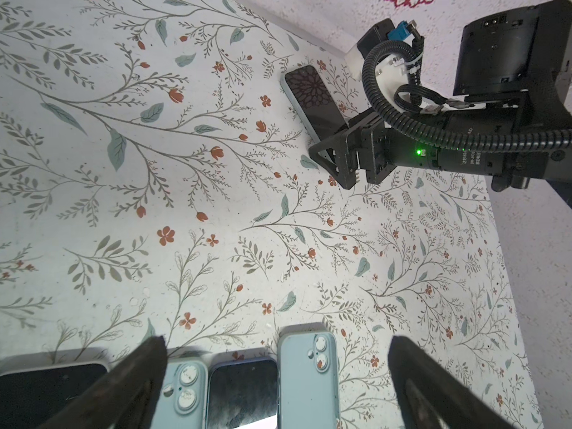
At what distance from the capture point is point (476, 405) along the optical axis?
0.06 meters

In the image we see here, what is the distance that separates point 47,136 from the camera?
0.20 metres

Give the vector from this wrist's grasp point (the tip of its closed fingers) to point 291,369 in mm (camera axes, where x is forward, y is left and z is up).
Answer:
(173, -9, -110)

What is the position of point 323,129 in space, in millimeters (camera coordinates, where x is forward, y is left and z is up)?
(361, -55, 119)

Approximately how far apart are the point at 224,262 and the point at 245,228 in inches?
1.69

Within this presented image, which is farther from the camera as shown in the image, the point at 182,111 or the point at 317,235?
the point at 317,235

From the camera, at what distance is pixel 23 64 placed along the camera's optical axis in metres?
0.21

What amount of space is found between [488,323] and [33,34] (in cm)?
77.2

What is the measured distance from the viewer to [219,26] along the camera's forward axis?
321mm

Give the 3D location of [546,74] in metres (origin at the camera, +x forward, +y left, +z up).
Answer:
(0.185, -0.193, 0.097)

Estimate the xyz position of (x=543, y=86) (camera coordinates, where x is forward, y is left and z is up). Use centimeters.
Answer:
(18.7, -19.3, 9.0)

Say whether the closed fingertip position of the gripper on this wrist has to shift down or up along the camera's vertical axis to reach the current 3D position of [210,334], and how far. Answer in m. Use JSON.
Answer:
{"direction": "down", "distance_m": 0.061}

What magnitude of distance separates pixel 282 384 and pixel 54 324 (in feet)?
0.70

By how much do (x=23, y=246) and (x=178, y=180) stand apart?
13.0 centimetres

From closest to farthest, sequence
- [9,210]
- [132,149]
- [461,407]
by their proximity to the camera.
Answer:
[461,407]
[9,210]
[132,149]

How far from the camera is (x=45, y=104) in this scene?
0.686 ft

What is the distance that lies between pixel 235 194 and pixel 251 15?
26.8 cm

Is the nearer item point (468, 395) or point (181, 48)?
point (468, 395)

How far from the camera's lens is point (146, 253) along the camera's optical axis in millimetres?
224

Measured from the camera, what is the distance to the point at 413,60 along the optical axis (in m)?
0.26

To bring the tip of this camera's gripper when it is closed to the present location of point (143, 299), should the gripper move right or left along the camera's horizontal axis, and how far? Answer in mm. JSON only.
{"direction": "left", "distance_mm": 126}

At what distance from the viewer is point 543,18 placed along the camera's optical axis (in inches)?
7.08

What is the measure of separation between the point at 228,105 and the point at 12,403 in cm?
31.2

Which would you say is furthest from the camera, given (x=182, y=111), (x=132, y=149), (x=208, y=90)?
(x=208, y=90)

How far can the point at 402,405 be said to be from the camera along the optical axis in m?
0.09

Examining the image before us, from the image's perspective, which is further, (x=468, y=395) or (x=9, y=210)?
(x=9, y=210)

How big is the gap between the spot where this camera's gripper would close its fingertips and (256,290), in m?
0.18
